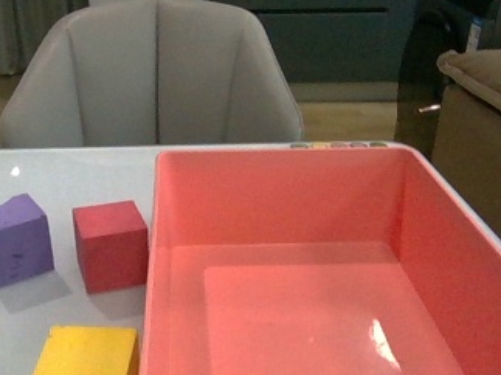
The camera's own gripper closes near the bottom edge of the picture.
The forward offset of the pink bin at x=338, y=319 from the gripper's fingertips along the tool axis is 34 cm.
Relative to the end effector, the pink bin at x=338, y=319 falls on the right.
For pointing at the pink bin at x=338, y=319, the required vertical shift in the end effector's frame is down.
